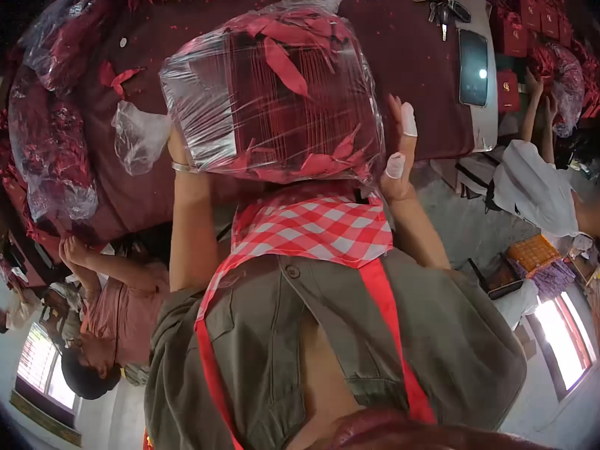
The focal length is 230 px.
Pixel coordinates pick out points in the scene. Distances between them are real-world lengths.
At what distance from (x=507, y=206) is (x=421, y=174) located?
27.09 inches

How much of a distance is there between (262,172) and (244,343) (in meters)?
0.196

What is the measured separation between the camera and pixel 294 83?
204 millimetres

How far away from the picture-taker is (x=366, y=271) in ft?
0.578

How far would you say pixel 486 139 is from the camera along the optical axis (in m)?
0.362

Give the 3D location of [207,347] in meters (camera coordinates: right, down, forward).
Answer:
(-0.077, 0.100, 0.158)

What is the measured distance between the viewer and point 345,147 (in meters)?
0.257

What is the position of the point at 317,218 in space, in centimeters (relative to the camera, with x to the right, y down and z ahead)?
(1.8, -0.7, 24.2)

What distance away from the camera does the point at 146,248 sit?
0.760 metres

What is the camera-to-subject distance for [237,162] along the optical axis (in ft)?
0.839

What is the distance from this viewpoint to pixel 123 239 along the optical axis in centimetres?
76.3

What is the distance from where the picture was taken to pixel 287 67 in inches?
7.62

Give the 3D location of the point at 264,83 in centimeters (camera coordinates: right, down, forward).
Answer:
(-3.7, -14.5, 20.2)

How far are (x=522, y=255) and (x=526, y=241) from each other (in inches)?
5.85

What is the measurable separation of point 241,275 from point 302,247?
0.196ft

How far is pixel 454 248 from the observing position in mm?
1649
